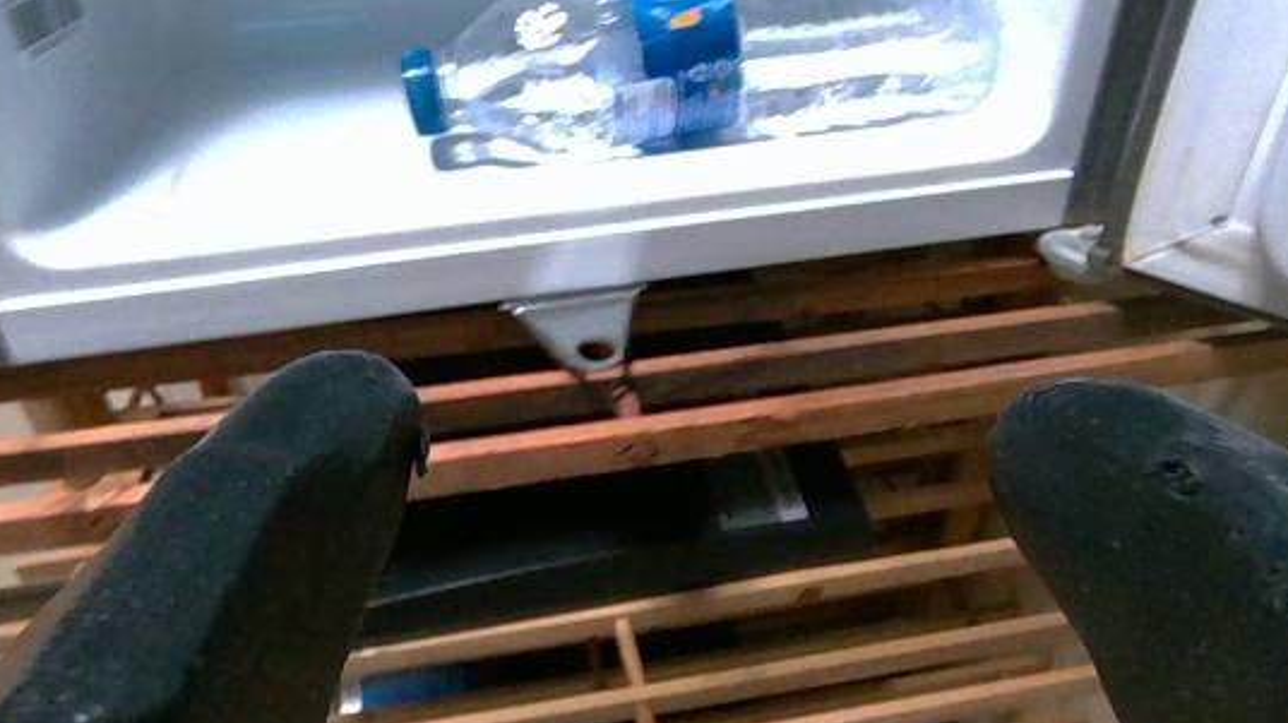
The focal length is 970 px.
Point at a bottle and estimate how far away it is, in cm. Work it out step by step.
Position in the image: (772, 39)
Edge pixels: (406, 89), (994, 9)
Size in the image = √((994 - 406)² + (89 - 9)²) = 593 px
Physical size ≈ 20.6 cm
Distance = focal length × physical size / size in the image = 970 × 20.6 / 593 = 33.7 cm
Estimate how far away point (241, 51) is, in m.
0.430
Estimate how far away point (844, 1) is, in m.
0.384
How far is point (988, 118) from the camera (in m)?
0.333
